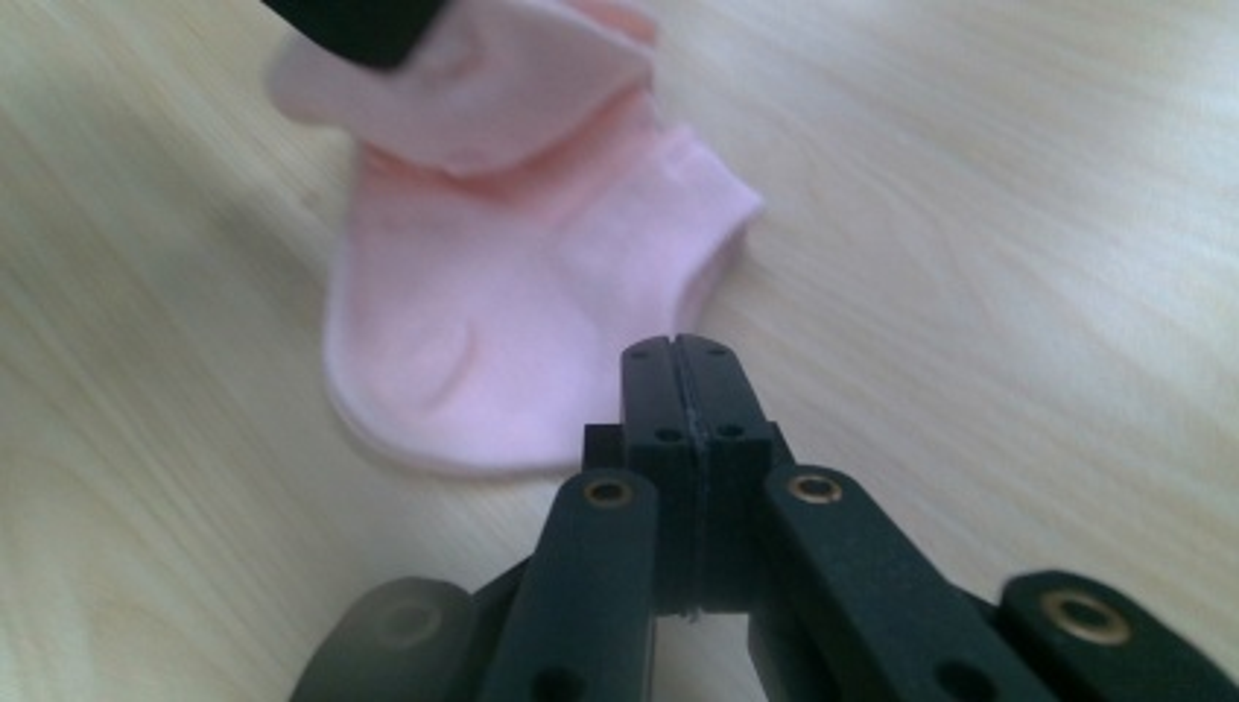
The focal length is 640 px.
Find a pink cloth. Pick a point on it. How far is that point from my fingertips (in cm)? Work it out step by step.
Where the fingertips would meet: pixel (668, 399), depth ≈ 11.2 cm
Pink cloth: pixel (547, 214), depth ≈ 14.3 cm
Forward = object depth - fingertip depth = 14.3 - 11.2 = 3.1 cm
Right of the fingertips ≈ -2.5 cm
Down from the fingertips ≈ -3.9 cm
Total distance = √(forward² + right² + down²) = √(3.1² + (-2.5)² + (-3.9)²) = 5.6 cm
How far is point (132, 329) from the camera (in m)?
0.143
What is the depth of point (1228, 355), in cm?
14.0
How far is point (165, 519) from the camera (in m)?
0.120
